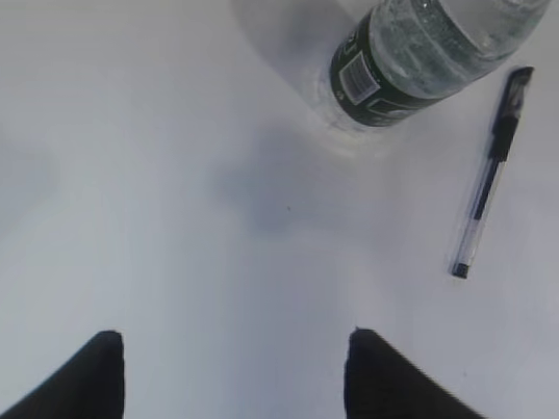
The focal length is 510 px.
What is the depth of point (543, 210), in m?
0.349
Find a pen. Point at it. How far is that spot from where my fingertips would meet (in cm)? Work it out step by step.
Where the fingertips would meet: pixel (235, 367), depth: about 12.0 cm
Pen: pixel (511, 106), depth: about 34.1 cm
Forward = object depth - fingertip depth = 34.1 - 12.0 = 22.1 cm
Right of the fingertips: about 18.6 cm
Down from the fingertips: about -11.5 cm
Distance = sqrt(forward^2 + right^2 + down^2) = sqrt(22.1^2 + 18.6^2 + (-11.5)^2) = 31.1 cm
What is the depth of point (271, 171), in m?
0.316
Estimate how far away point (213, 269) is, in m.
0.307
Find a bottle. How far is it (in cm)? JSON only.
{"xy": [414, 52], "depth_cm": 22.2}
